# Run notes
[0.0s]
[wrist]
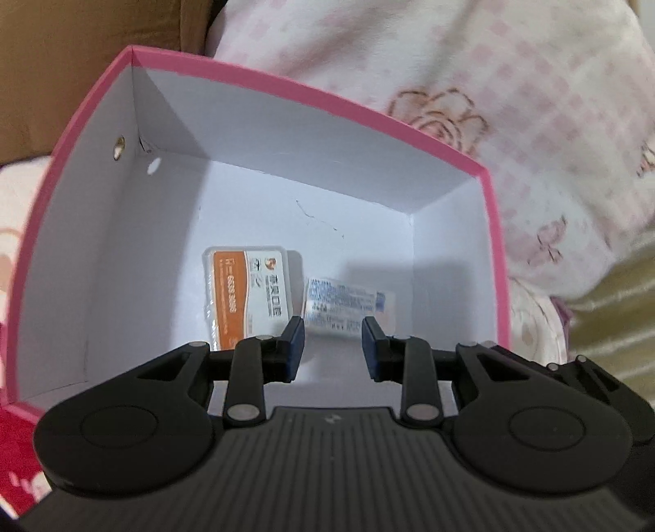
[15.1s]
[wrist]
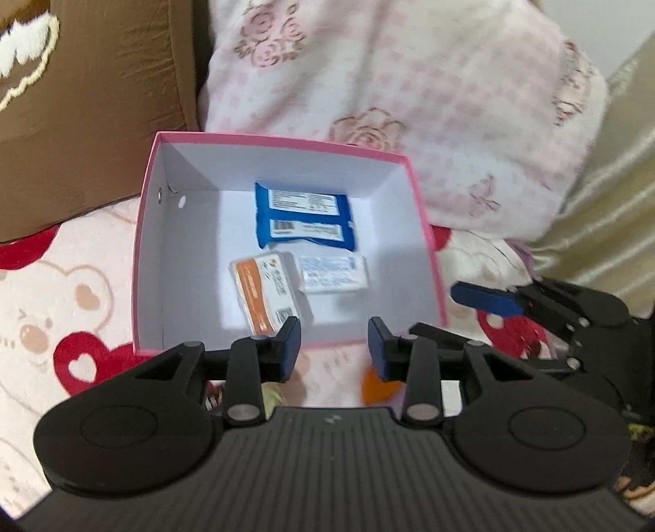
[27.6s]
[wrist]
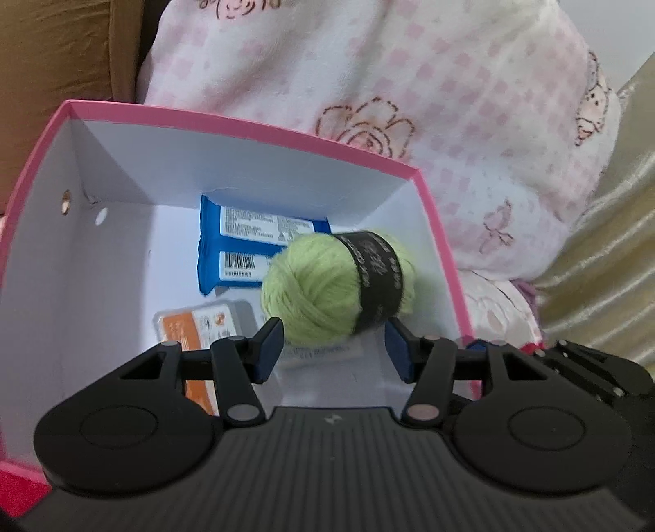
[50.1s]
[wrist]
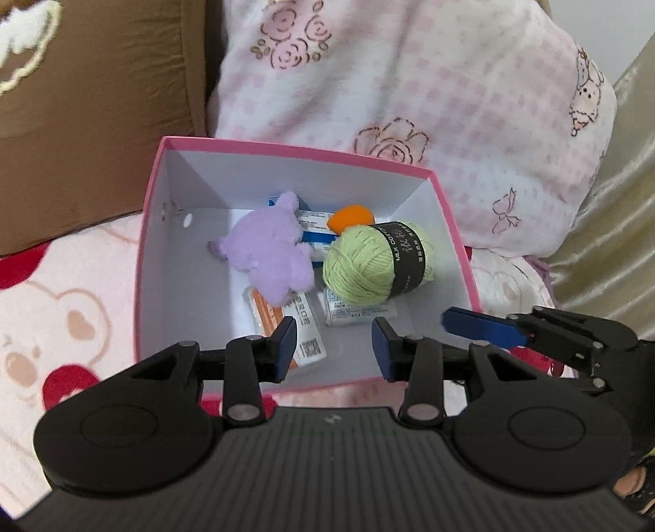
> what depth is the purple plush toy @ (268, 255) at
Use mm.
261
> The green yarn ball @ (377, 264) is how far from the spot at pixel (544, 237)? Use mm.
364
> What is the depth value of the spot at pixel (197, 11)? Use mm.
189
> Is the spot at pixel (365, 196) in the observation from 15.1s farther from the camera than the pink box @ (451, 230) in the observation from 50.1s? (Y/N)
Y
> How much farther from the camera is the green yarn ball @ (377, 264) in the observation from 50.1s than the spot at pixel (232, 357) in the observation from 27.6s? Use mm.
176
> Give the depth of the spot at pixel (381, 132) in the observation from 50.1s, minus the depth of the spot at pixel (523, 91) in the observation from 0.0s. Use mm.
115
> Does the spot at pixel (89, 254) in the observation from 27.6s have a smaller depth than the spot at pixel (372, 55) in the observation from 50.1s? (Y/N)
Y
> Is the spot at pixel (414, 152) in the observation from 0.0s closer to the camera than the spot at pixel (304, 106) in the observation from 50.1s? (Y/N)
Y
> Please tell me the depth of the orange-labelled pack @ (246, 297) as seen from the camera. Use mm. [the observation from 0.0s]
190
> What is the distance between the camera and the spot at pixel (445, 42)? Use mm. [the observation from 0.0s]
167
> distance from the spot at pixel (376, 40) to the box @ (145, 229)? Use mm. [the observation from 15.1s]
283
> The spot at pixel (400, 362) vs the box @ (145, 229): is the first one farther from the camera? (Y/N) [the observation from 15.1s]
N
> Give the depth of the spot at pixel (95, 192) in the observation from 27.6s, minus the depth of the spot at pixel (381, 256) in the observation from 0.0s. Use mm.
-89
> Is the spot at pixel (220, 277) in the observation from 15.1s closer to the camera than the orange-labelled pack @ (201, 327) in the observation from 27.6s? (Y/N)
N
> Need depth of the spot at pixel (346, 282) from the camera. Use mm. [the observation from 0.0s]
235
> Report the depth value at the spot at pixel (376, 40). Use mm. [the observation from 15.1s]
250
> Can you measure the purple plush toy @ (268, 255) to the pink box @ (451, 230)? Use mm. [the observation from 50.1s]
183
